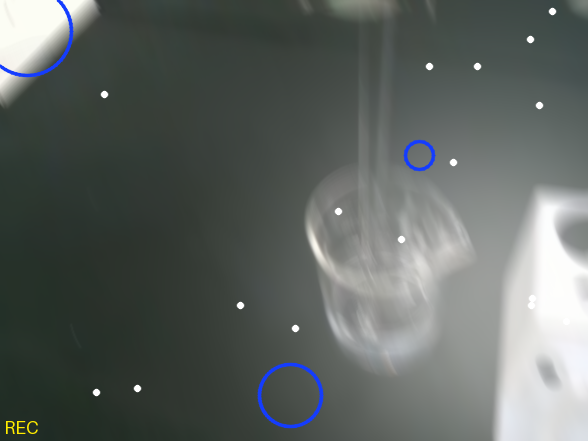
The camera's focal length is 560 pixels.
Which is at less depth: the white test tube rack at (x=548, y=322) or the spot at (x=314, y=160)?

The white test tube rack at (x=548, y=322)

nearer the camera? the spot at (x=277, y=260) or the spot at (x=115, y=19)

The spot at (x=277, y=260)

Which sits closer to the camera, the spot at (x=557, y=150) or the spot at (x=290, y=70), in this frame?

The spot at (x=557, y=150)

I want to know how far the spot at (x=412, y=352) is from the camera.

~31.2 cm

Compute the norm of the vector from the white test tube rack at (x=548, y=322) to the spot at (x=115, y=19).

~50.4 cm

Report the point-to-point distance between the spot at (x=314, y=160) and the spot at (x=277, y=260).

~9.2 cm

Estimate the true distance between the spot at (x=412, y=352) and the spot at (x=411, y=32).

~31.1 cm

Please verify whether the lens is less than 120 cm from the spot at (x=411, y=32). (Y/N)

Y

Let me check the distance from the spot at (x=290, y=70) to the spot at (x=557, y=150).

~22.5 cm

